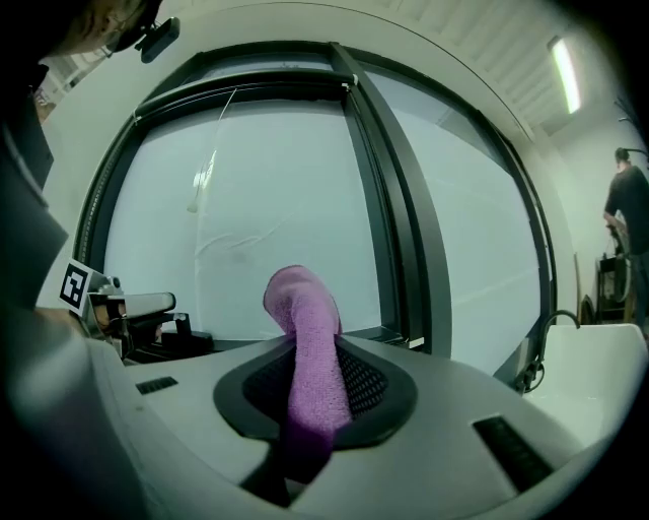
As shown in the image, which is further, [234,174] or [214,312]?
[234,174]

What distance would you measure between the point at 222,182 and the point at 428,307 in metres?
0.511

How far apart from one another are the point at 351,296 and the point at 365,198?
0.748ft

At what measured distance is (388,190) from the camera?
0.263 metres

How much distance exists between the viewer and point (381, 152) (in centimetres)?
27.6

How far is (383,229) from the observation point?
285mm

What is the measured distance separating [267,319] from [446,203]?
1.856 feet

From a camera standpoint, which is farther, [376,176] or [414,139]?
[414,139]

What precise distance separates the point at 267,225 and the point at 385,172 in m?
0.265

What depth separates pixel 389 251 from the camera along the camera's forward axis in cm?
27.6

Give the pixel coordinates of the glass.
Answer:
(274, 193)

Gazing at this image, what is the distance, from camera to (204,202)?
295 millimetres

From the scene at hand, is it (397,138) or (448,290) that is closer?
(448,290)

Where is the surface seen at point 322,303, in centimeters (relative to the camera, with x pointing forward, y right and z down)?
(10.4, -0.2, 3.1)

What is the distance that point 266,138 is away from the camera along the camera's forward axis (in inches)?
13.35

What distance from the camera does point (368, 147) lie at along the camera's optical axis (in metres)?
0.292

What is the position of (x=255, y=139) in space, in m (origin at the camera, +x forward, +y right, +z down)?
(0.335, -0.191, -0.323)

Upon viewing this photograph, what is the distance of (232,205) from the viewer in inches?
11.96
